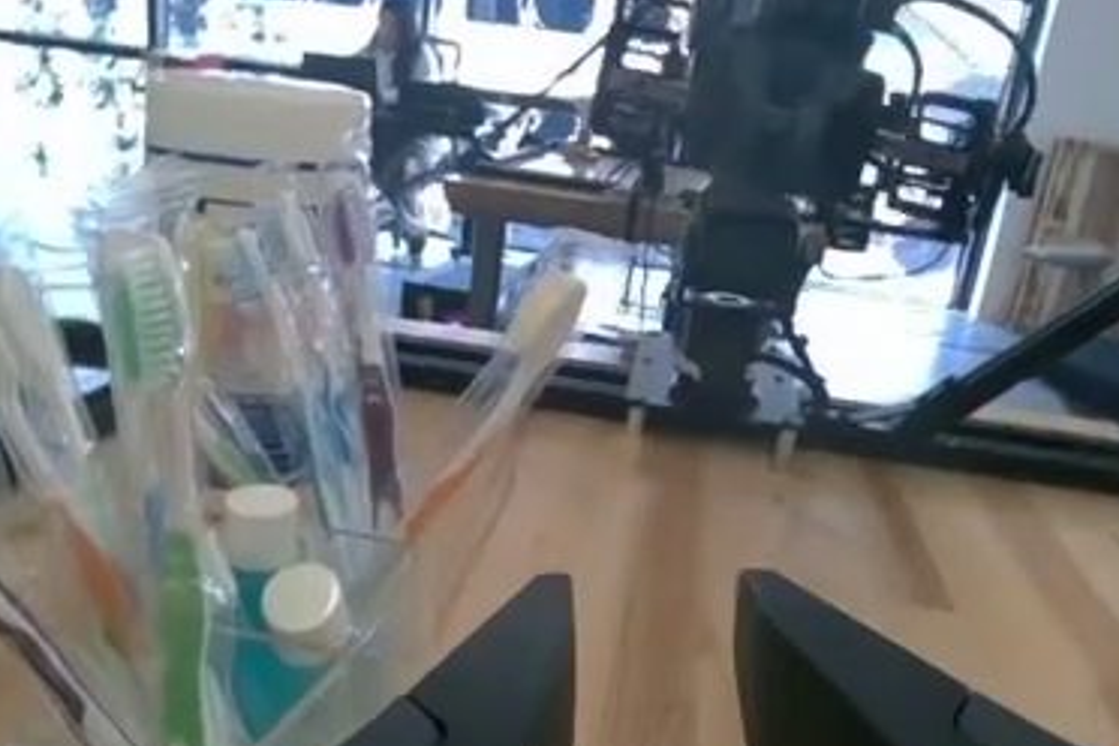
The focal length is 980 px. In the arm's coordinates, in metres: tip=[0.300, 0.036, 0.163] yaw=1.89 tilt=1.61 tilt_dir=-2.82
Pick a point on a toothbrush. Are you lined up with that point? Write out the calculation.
Toothbrush: pixel (142, 311)
Going straight down, the gripper lands: below the picture
Error right in the picture: about -0.108 m
Error up in the picture: about 0.118 m
Picture right, in the arm's axes = (cos(yaw), sin(yaw)) = (cos(1.89), sin(1.89)) = (-0.314, 0.949)
Picture up, in the arm's axes = (-sin(yaw), cos(yaw)) = (-0.949, -0.314)
Move = error right * picture right + error up * picture up = -0.108 * (-0.314, 0.949) + 0.118 * (-0.949, -0.314) = (-0.078, -0.140) m
New position = tip + move = (0.300, 0.036) + (-0.078, -0.140) = (0.222, -0.104) m
Length of the move = sqrt((-0.078)^2 + (-0.140)^2) = 0.160 m
Lined up (within 0.02 m)? 0.160 >= 0.02, so no
